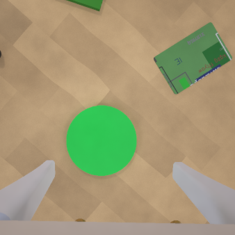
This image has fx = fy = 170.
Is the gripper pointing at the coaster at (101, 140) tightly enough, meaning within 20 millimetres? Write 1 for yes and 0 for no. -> 1
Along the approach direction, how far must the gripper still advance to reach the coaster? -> 79 millimetres
